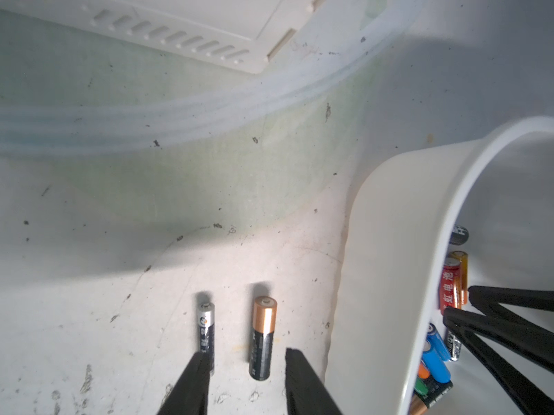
Gripper needs to go left or right to reach the black-and-copper battery at pixel <265, 309>? -> Hmm, right.
How far is the black-and-copper battery at pixel <265, 309> from where the picture was taken? -> Maybe 13.7 cm.
